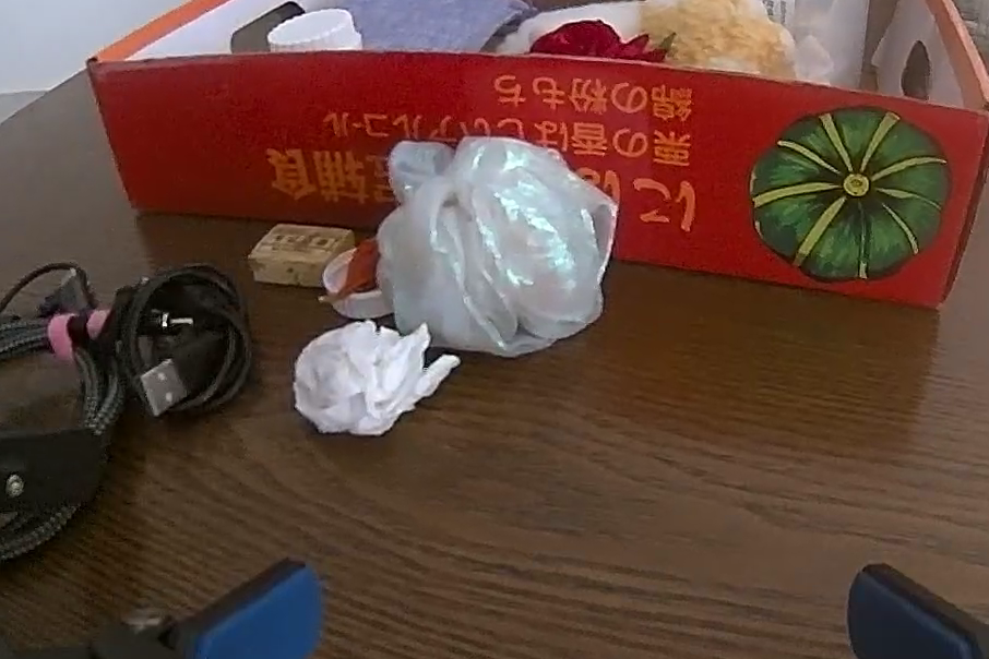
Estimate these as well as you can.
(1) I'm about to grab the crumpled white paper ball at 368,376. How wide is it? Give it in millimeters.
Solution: About 40 millimeters across.
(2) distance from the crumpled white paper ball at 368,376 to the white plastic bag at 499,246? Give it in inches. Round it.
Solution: About 2 inches apart.
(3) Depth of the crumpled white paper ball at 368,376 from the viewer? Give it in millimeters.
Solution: Looks like 201 millimeters.
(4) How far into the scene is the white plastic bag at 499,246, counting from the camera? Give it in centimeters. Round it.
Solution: 20 centimeters, roughly.
